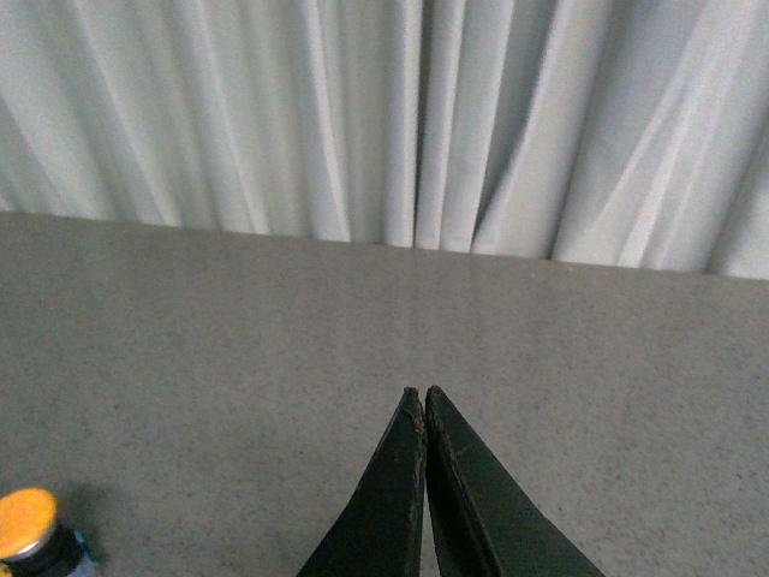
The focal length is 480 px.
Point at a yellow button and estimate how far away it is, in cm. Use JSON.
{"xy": [28, 510], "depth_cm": 26.0}
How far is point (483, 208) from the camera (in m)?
0.587
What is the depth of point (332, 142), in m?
0.572
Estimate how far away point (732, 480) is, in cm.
34.5
